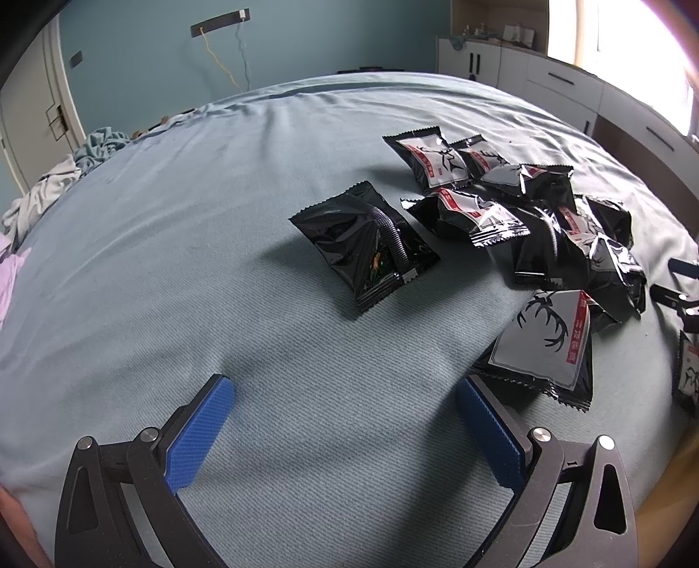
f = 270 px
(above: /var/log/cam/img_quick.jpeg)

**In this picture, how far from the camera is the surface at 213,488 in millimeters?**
I'd estimate 82 mm.

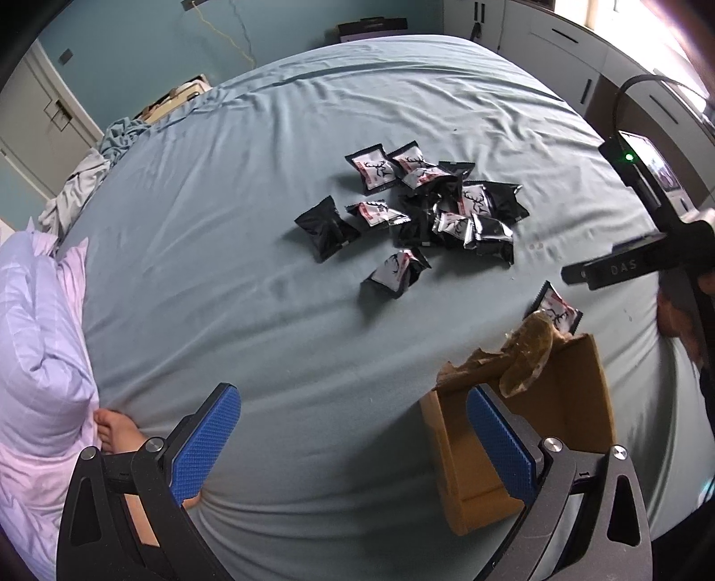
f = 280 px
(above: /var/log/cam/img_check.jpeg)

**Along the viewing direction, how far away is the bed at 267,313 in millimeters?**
Roughly 314 mm.

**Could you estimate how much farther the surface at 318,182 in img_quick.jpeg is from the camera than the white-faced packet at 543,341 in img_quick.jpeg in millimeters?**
By about 114 mm.

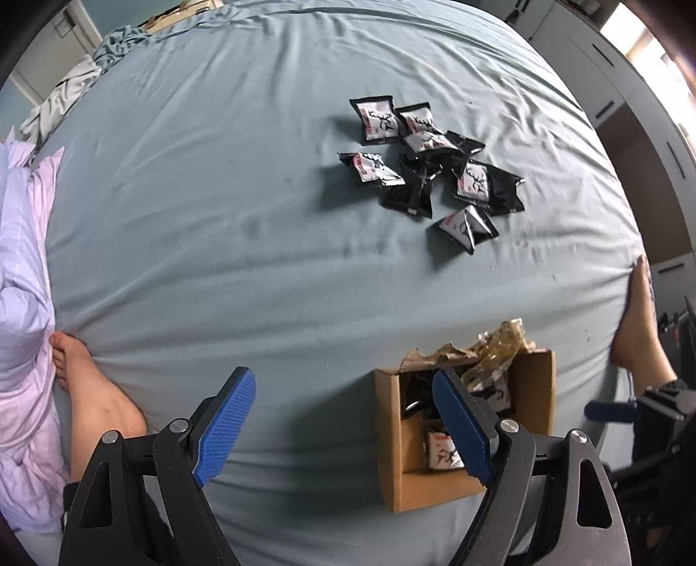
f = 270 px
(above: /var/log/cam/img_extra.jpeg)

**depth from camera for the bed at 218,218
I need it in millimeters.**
Looks like 275 mm.

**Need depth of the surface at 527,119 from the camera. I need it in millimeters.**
Around 325 mm.

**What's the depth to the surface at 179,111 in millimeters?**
Approximately 297 mm.

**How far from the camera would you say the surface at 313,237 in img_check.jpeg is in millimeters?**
Roughly 333 mm.

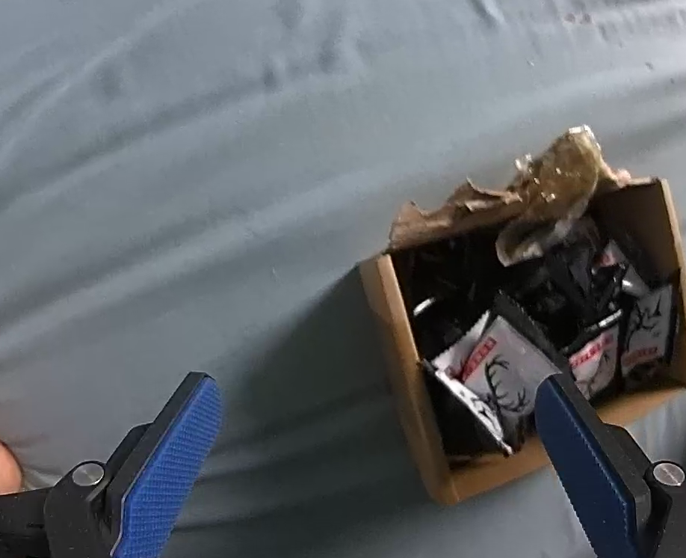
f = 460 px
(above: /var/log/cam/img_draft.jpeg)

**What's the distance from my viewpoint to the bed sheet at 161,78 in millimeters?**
About 254 mm.

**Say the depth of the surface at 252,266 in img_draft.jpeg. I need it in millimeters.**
I'd estimate 265 mm.

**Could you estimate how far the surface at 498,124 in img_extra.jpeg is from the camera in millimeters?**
It's about 319 mm away.

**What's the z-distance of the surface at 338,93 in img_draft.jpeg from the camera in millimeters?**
Roughly 264 mm from the viewpoint.

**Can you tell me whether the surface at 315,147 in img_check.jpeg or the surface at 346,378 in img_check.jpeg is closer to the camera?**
The surface at 346,378 in img_check.jpeg, by the look of it.

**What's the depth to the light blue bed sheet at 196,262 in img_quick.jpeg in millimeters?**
I'd say 158 mm.

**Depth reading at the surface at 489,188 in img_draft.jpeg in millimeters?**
I'd estimate 275 mm.

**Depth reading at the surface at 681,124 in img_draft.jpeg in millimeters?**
Depth: 284 mm.

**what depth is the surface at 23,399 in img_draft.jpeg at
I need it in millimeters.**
Maybe 258 mm.

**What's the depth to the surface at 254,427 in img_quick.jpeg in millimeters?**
Roughly 99 mm.

